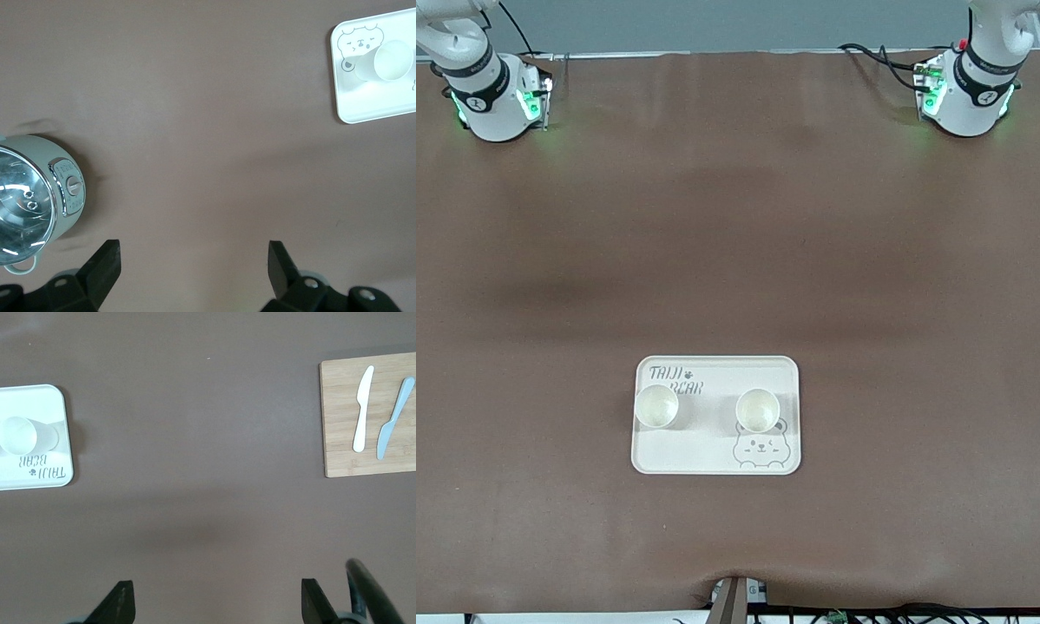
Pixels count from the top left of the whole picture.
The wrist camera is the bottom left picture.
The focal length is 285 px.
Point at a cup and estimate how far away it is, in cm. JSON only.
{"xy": [26, 435], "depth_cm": 57.9}
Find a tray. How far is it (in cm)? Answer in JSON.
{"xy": [52, 475], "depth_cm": 62.6}
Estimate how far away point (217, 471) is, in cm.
61.5
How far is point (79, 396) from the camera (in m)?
0.607
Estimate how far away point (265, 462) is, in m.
0.609
